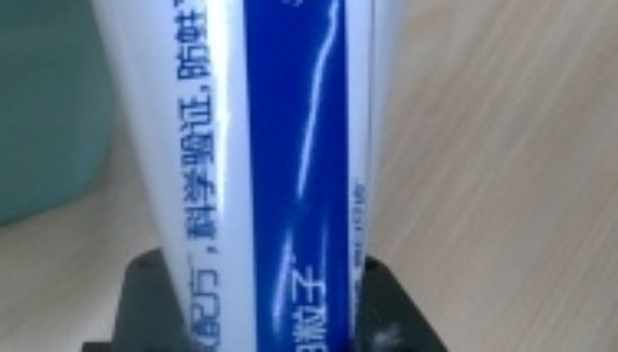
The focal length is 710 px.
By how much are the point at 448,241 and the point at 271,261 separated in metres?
0.158

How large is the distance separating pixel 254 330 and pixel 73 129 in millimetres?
114

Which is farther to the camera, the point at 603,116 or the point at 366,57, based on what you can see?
the point at 603,116

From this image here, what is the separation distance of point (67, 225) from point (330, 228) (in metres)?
0.140

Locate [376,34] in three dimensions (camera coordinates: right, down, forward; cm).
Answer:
(0.7, -1.5, 7.9)

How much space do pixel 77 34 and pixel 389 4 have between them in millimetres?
86

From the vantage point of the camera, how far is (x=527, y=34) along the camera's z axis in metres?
0.292

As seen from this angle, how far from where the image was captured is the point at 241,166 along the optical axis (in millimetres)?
76

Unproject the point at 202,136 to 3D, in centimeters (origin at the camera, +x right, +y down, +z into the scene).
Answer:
(-1.1, -0.4, 7.5)

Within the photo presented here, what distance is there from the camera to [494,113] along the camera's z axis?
0.264m

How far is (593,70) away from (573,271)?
9.0cm

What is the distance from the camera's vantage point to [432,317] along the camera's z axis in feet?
0.693

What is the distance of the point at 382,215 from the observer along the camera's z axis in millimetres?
228

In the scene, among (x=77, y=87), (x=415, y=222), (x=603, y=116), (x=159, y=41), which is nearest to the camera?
(x=159, y=41)

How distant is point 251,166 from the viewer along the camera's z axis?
7.6 cm

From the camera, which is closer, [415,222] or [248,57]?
[248,57]

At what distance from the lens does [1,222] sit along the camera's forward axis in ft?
0.621

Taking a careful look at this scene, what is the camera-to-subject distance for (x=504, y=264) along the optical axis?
0.228m

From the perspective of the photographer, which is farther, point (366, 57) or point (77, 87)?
point (77, 87)

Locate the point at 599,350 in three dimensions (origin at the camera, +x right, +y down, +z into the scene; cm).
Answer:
(8.3, 5.1, 21.9)

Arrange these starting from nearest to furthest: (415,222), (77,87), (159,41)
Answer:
(159,41) → (77,87) → (415,222)

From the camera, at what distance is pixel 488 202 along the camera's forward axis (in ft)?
0.790
